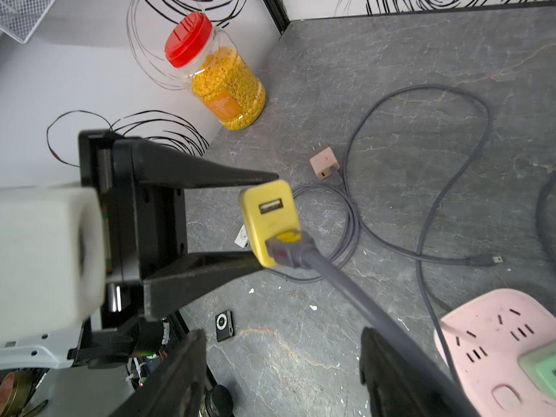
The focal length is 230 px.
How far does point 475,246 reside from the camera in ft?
0.87

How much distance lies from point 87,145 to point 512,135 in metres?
0.43

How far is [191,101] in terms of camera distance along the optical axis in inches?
25.01

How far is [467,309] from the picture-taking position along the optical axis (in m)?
0.23

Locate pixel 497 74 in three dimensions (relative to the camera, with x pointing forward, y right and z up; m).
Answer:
(0.320, 0.309, 0.176)

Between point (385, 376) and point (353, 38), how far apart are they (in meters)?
0.59

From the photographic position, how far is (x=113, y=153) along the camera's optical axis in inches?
4.63

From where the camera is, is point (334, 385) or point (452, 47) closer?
point (334, 385)

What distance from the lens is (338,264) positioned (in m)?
0.34

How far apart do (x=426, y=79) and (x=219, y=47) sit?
0.39 metres

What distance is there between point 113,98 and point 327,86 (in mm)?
472

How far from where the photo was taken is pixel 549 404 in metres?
0.18

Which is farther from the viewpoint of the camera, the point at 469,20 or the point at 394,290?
the point at 469,20

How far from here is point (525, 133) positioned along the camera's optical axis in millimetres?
279

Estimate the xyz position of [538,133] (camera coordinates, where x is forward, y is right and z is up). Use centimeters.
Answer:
(27.2, 31.3, 8.4)

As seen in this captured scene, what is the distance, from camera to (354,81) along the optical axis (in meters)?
0.45

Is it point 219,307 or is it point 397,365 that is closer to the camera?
point 397,365

